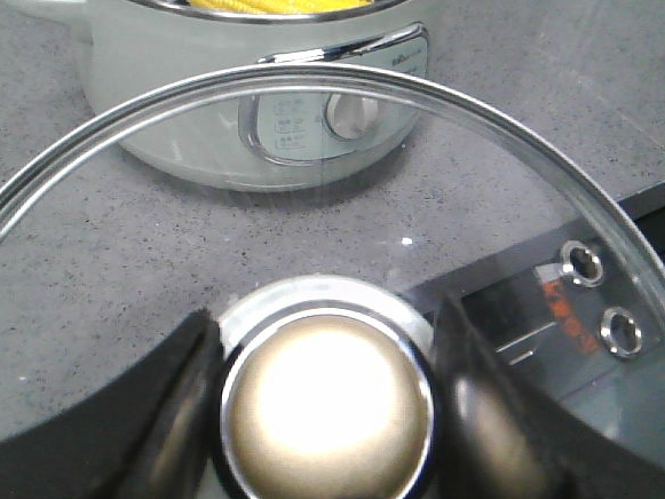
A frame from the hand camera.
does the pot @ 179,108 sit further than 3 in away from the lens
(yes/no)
yes
